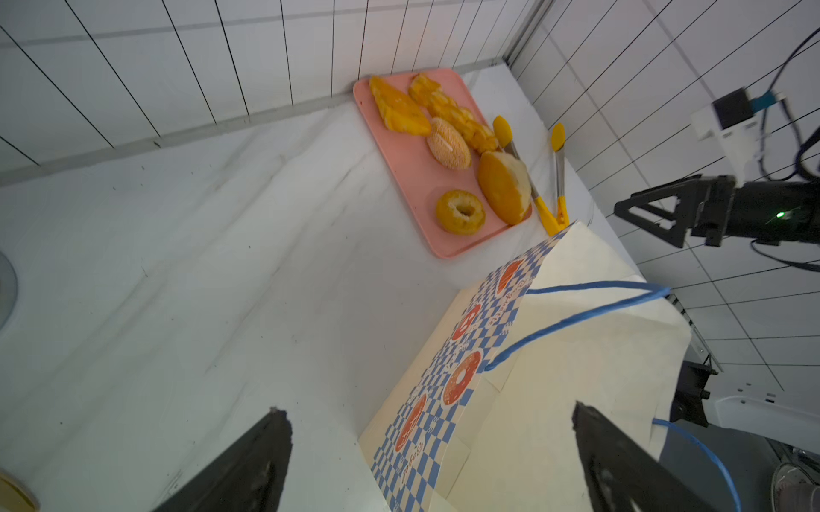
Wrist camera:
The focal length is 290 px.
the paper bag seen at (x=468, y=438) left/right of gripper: right
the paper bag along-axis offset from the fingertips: 226mm
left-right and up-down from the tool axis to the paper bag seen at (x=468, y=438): 74mm right, 363mm down
